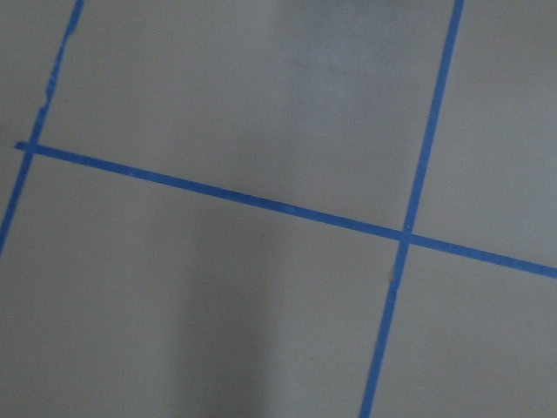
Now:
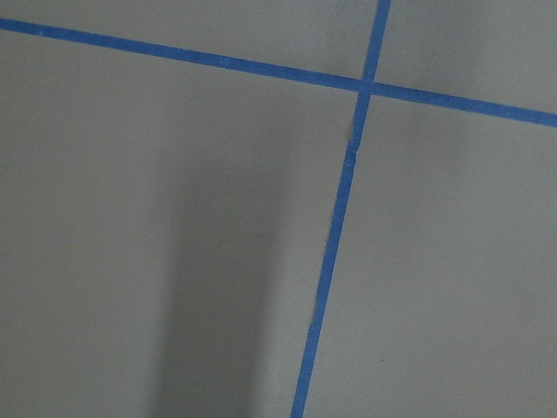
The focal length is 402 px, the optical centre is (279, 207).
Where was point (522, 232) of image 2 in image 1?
[532, 366]
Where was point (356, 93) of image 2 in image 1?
[397, 242]
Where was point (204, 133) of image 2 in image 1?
[268, 267]
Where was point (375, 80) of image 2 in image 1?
[414, 233]
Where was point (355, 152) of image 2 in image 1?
[396, 291]
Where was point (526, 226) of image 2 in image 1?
[536, 362]
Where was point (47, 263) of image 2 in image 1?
[115, 375]
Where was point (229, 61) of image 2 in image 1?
[292, 208]
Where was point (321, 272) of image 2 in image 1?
[364, 394]
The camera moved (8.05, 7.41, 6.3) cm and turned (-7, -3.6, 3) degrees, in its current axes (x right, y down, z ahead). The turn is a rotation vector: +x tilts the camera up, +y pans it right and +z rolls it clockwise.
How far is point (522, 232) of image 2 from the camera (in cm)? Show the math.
In image 1: (532, 366)
Lens distortion: small
Corrected for the turn = (532, 366) rotated by (7, 3.6, -3) degrees = (565, 303)
Parallax in y = 303 - 232 = 71 px
Pixels from centre = 303 - 207 = 96 px
Depth = (focal length * move down - pixels from centre * move ahead) / parallax = (402 * 7.41 - 96 * 6.3) / 71 = (2978.82 - 604.8) / 71 = 2374.02 / 71 = 33.4 cm
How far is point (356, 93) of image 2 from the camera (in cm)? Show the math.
In image 1: (397, 242)
Lens distortion: small
Corrected for the turn = (397, 242) rotated by (7, 3.6, -3) degrees = (425, 186)
Parallax in y = 186 - 93 = 93 px
Pixels from centre = 186 - 207 = -21 px
Depth = (focal length * move down - pixels from centre * move ahead) / parallax = (402 * 7.41 - (-21) * 6.3) / 93 = (2978.82 - (-132.3)) / 93 = 3111.12 / 93 = 33.5 cm
